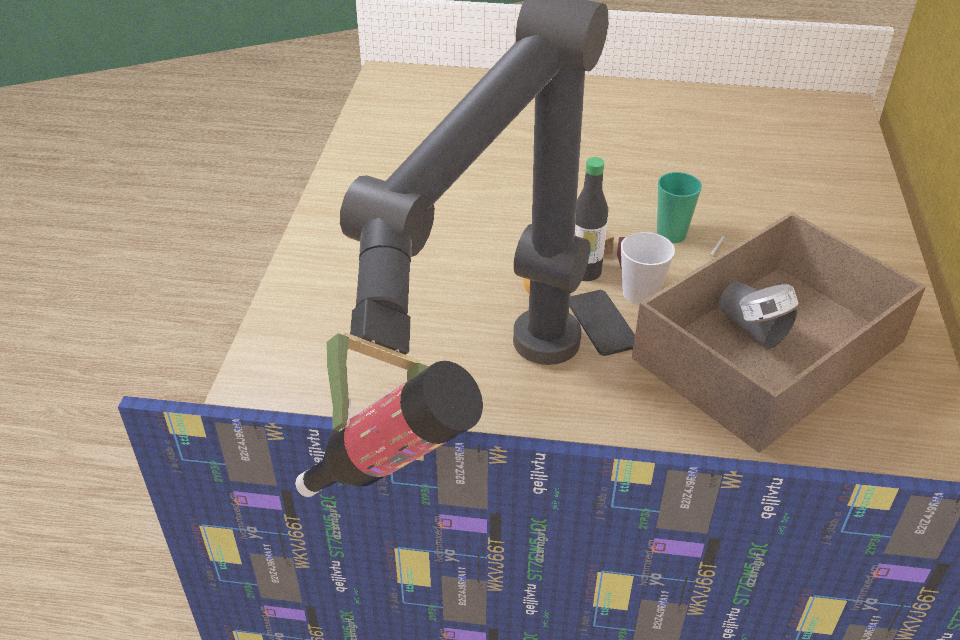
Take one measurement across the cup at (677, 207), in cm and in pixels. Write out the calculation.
True span ~ 6.9 cm
Opposite edges: (657, 201), (693, 212)
Span in pixels = sqrt((693 - 657)**2 + (212 - 201)**2) = 38 px
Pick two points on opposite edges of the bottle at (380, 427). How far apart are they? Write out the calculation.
True span ~ 7.3 cm
Opposite edges: (367, 407), (405, 464)
Span in pixels = sqrt((405 - 367)**2 + (464 - 407)**2) = 69 px
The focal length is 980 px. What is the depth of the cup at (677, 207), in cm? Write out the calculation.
Depth = focal length * true span / span in pixels = 980 * 6.9 / 38 = 177.9 cm
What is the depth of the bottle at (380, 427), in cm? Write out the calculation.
Depth = focal length * true span / span in pixels = 980 * 7.3 / 69 = 103.7 cm
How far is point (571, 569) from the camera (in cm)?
135.7
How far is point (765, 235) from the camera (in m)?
1.660
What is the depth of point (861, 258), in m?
1.611
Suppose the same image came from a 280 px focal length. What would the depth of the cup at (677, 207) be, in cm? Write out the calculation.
Depth = focal length * true span / span in pixels = 280 * 6.9 / 38 = 50.8 cm
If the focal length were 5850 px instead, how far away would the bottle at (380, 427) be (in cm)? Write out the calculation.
Depth = focal length * true span / span in pixels = 5850 * 7.3 / 69 = 618.9 cm
